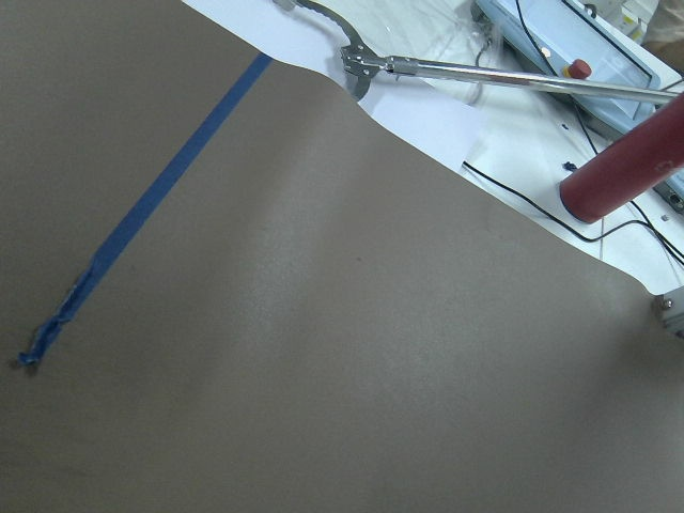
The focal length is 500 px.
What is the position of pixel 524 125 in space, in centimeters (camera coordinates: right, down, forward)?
(23.2, -17.1, 63.4)

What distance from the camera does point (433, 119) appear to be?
0.552m

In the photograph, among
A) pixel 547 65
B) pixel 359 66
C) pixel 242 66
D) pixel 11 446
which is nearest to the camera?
pixel 11 446

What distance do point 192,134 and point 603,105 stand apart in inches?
23.90

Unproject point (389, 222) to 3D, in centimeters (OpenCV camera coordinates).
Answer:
(3.2, -2.5, 33.4)

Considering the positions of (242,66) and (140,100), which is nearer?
(140,100)

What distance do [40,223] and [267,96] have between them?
166 millimetres

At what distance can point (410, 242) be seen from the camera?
33.4 cm

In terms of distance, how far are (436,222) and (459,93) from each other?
12.58 inches

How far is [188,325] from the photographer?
0.251 m

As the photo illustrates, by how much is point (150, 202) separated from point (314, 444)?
0.155m

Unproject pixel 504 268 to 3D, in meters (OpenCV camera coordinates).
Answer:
(0.117, 0.007, 0.358)

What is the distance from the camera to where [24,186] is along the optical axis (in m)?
0.248

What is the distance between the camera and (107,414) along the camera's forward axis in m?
0.220

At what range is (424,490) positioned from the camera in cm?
26.2

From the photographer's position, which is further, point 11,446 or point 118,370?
point 118,370

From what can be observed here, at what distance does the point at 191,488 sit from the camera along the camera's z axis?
0.722ft

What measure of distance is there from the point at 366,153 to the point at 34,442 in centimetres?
25.7

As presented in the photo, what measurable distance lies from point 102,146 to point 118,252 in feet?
0.214

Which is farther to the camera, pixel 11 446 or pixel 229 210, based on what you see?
pixel 229 210

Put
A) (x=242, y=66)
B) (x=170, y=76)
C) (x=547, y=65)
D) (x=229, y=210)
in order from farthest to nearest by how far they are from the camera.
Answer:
1. (x=547, y=65)
2. (x=242, y=66)
3. (x=170, y=76)
4. (x=229, y=210)

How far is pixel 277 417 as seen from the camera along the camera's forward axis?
249 millimetres

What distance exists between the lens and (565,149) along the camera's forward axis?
2.126 feet
